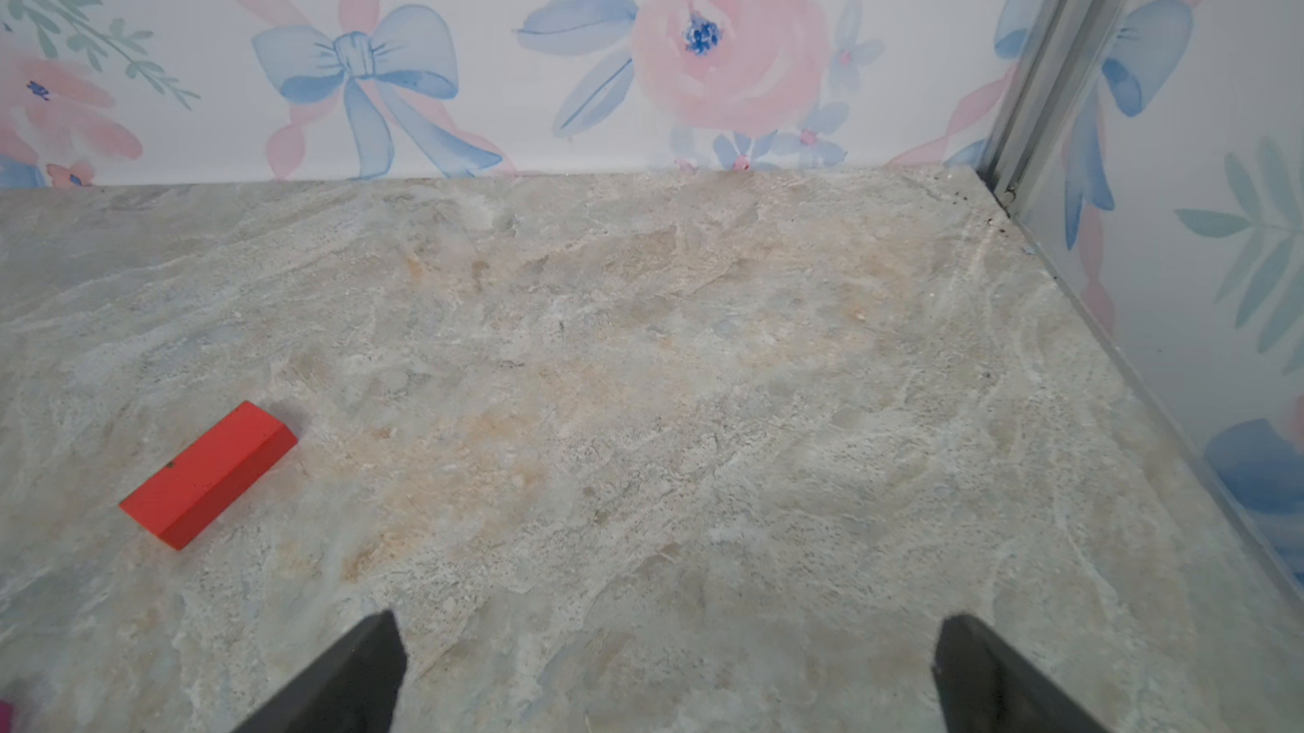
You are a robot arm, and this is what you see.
Planning a pinch grasp on the red block at [219, 467]: how wide is it?
A: 5.1 in
B: 3.2 in
C: 2.0 in
D: 1.3 in
D
The red block at [219, 467] is how far from the camera?
A: 5.2 in
B: 10.0 in
C: 2.7 in
B
